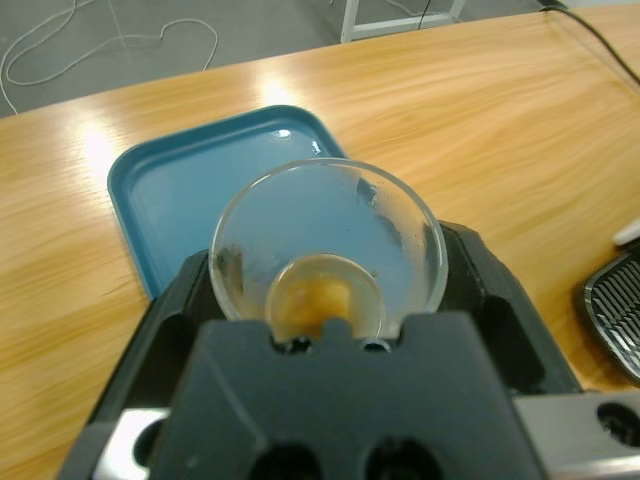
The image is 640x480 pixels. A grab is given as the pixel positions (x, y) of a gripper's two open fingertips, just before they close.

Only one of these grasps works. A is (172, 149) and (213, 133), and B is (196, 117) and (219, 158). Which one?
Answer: B

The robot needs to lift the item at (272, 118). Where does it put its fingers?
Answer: [[180, 128], [207, 154]]

